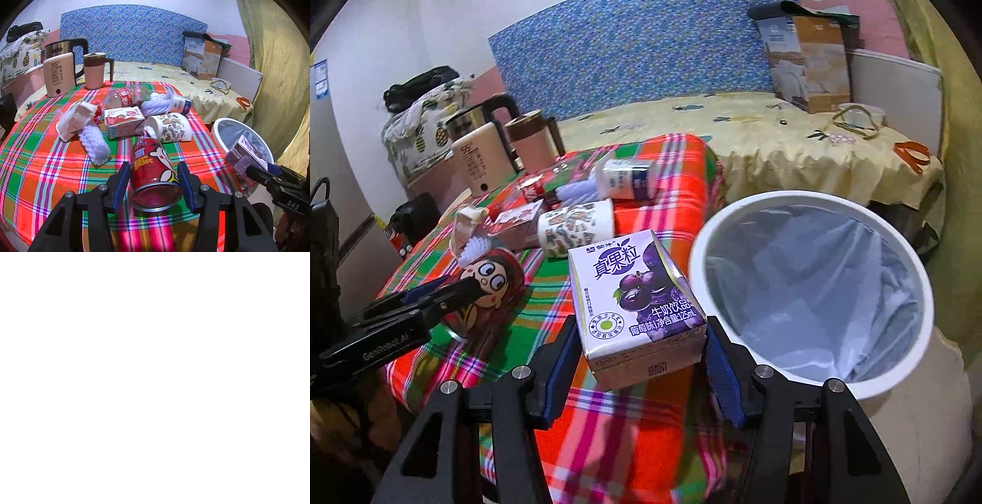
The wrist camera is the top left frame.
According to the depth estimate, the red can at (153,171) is 0.105 m from the camera.
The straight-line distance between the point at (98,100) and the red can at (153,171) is 0.295 m.
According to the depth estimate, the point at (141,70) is 1.030 m from the camera.
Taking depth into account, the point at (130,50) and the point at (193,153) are 1.442 m apart.
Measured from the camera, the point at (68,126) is 0.170 m away.
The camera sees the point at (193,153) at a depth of 0.214 m.
